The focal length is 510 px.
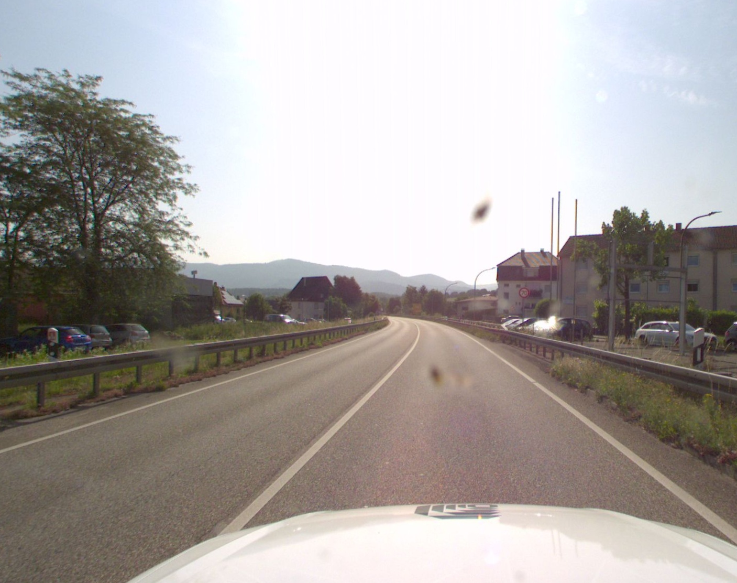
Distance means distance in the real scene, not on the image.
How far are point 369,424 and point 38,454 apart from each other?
149 inches

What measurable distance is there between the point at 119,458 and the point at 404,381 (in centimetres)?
663

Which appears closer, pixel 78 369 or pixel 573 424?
pixel 573 424

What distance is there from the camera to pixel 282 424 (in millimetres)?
7451

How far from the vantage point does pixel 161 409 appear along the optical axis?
923 cm

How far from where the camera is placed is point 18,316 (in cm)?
3140

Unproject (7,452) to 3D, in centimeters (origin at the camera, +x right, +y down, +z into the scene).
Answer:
(-416, 189, 671)

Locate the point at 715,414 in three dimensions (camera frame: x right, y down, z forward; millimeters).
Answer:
(3690, 1291, 4826)

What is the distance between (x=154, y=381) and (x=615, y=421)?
9842mm

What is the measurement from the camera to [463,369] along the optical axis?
1357cm

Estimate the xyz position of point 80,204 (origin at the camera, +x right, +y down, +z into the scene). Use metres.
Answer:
(-16.04, -4.85, 32.52)

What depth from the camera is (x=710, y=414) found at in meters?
4.86

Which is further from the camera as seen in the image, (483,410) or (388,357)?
(388,357)

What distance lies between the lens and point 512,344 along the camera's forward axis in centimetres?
2434

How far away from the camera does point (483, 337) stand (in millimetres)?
30845

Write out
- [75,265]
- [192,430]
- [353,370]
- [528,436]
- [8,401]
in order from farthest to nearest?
[75,265]
[353,370]
[8,401]
[192,430]
[528,436]

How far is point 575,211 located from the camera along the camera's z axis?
2757 cm

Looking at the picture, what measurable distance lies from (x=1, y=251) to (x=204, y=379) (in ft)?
78.2

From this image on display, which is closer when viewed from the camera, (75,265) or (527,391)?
(527,391)

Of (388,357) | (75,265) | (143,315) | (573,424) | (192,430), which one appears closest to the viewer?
(573,424)

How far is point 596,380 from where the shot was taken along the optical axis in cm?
883

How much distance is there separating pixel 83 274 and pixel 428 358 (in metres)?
26.4

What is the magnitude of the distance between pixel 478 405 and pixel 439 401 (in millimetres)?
747
